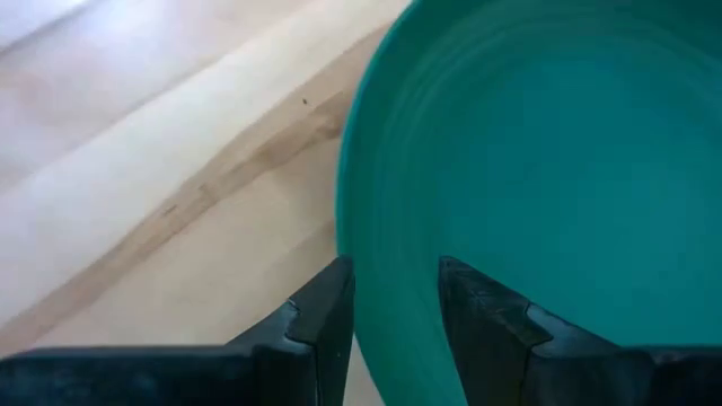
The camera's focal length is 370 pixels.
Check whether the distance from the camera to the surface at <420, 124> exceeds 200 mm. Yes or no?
no

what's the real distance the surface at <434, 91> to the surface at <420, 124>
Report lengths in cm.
The actual distance between the surface at <434, 91> and the surface at <420, 124> is close to 1.5 cm.

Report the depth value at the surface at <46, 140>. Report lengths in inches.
The surface at <46, 140> sits 5.8 in from the camera.

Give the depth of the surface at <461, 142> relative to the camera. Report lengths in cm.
Looking through the camera, the surface at <461, 142> is about 15.6 cm away.

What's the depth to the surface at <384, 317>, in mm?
Seen from the camera, the surface at <384, 317> lies at a depth of 135 mm.

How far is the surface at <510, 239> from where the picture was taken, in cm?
The camera sees the surface at <510, 239> at a depth of 15.4 cm.

